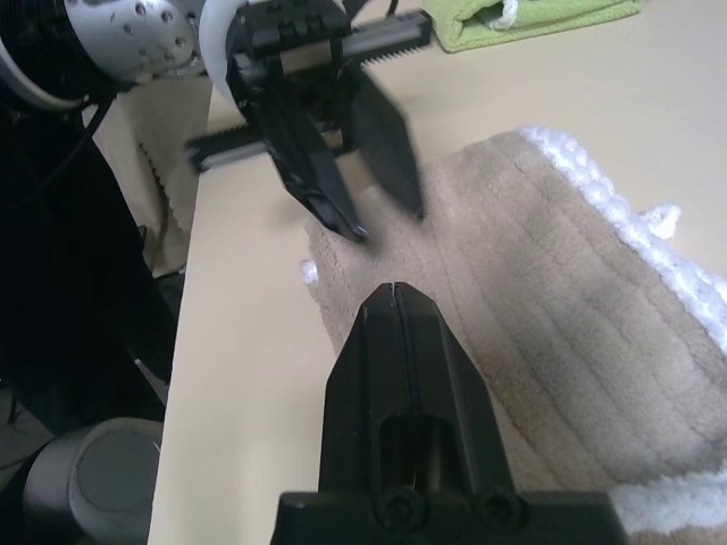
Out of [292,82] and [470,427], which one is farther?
[292,82]

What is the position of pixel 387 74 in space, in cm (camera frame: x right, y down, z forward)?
(2.5, -16.3, 36.6)

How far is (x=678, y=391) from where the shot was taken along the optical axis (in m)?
0.133

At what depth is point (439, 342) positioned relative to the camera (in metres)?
0.096

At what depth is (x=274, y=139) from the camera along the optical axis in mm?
178

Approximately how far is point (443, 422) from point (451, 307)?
103 millimetres

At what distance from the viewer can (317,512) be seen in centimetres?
6.1

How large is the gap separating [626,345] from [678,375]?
17 mm

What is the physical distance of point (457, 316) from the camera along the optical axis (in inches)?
6.99

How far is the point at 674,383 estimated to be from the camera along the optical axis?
5.31 inches

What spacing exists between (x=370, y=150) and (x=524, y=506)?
0.148 meters

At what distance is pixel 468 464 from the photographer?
0.244ft

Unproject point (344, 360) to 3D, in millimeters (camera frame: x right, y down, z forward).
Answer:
(-3, 19, 94)

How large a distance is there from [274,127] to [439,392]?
5.26 inches

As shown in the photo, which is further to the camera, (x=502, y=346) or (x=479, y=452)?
(x=502, y=346)

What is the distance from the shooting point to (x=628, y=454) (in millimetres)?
130

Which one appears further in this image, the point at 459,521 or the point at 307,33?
the point at 307,33

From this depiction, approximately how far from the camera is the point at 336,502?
6.3cm

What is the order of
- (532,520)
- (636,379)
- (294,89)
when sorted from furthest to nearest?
(294,89), (636,379), (532,520)

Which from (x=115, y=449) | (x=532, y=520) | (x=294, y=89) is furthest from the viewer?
(x=115, y=449)

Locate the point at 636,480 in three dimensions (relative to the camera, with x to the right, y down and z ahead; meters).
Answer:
(0.080, 0.060, 0.126)

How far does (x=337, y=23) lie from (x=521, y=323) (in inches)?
5.93
